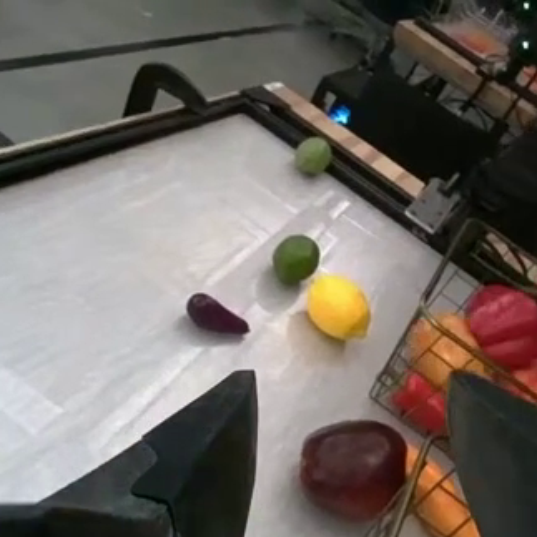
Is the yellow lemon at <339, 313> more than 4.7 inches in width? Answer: No
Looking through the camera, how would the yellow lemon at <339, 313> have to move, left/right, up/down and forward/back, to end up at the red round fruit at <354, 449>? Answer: 0.0 inches to the right / 3.6 inches down / 5.1 inches back
